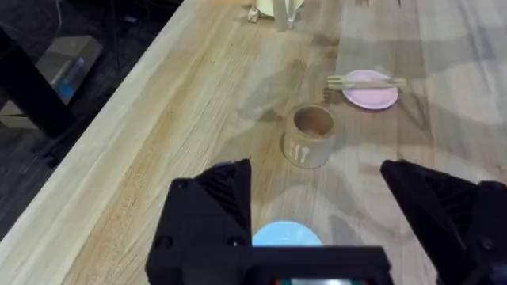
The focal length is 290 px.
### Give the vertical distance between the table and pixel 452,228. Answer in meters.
0.213

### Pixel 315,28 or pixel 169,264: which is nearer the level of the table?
pixel 315,28

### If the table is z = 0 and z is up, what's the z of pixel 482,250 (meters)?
0.221

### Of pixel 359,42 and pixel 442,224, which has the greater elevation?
pixel 442,224

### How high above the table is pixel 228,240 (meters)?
0.219

